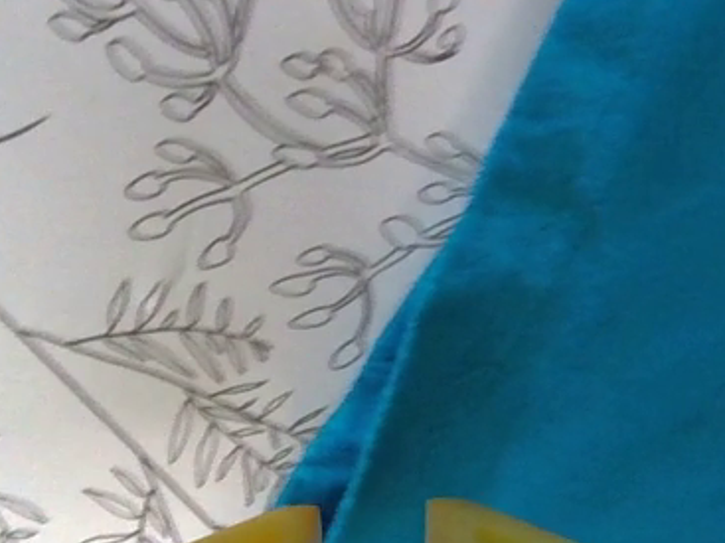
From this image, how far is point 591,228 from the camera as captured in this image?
11.2 centimetres

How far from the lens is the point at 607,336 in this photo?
0.379 ft

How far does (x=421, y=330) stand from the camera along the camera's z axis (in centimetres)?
11.1

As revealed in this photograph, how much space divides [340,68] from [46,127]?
0.039m

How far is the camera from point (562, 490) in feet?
0.394

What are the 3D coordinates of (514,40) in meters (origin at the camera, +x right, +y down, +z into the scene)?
(0.021, -0.032, 0.105)

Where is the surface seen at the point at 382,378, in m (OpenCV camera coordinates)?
(0.003, 0.015, 0.112)

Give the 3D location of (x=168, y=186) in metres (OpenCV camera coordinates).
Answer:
(-0.026, -0.011, 0.102)

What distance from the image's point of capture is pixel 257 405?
0.111m

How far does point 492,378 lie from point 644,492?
0.033m

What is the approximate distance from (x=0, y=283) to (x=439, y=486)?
6.8 cm

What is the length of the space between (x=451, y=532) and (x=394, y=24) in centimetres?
6.4

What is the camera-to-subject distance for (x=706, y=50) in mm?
107

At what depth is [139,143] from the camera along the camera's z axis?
0.100 meters

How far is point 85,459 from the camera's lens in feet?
0.357

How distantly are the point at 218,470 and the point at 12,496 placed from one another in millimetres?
29

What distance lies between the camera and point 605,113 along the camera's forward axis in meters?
0.108

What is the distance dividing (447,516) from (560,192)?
0.050 metres
